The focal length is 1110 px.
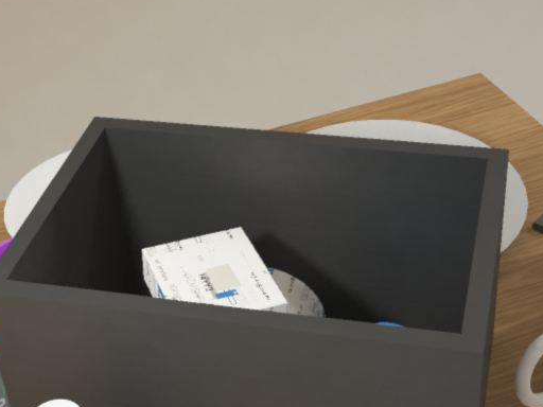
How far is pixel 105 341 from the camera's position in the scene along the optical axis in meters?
0.67

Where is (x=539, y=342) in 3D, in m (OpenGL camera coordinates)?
(0.175, -0.091, -0.728)

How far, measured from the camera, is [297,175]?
0.79 m

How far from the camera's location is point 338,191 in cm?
79.3

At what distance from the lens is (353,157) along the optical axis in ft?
2.53

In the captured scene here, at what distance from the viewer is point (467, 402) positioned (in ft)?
2.05

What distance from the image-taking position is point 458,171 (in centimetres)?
75.9

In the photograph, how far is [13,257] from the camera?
0.69 m

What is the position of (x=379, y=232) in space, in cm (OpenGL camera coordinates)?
(7.8, -2.1, -80.6)

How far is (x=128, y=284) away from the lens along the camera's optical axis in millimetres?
889

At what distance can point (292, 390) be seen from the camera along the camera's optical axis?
25.68 inches

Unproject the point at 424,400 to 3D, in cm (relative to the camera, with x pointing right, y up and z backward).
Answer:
(8.7, -11.2, -63.1)
